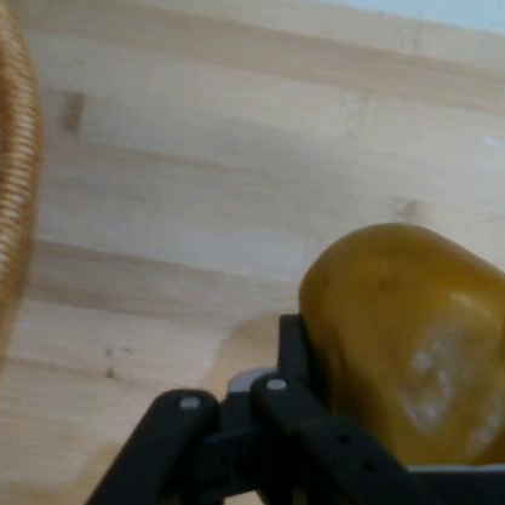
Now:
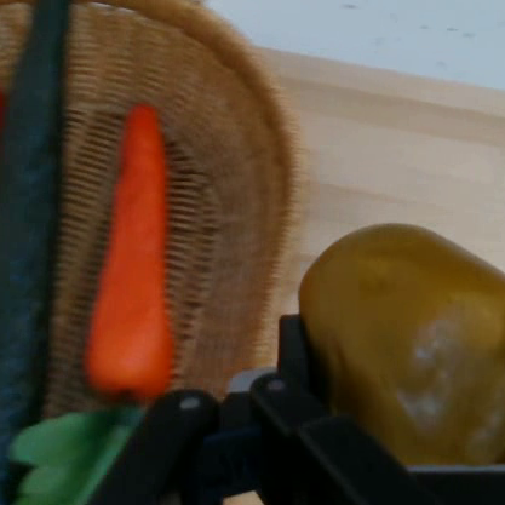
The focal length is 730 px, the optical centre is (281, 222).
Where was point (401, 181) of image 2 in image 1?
[222, 138]
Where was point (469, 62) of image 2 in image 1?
out of view
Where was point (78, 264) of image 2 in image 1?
out of view
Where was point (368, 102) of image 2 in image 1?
[183, 28]
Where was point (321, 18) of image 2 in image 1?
out of view
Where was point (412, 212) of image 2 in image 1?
[235, 182]
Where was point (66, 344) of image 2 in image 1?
out of view
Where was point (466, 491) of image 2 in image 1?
on the gripper
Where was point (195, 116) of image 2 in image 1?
out of view
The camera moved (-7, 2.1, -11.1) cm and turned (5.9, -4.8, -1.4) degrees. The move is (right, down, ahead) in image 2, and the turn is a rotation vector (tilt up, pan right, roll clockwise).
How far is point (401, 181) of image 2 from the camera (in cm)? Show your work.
In image 1: (222, 138)
Lens distortion: small
With the camera's turn undone = (222, 138) rotated by (-5.9, 4.8, 1.4) degrees = (285, 213)
Shift in x = 285 − 401 = -116 px
Pixels from centre = 285 − 281 = 4 px
Depth = (focal length × move right − pixels from centre × move ahead) ÷ shift = (730 × (-7) − 4 × (-11.1)) ÷ (-116) = (-5110 − (-44.4)) ÷ (-116) = -5065.6 ÷ (-116) = 43.7 cm
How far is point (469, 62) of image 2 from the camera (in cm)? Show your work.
In image 1: out of view, so can't triangulate
Depth ≈ 48.1 cm
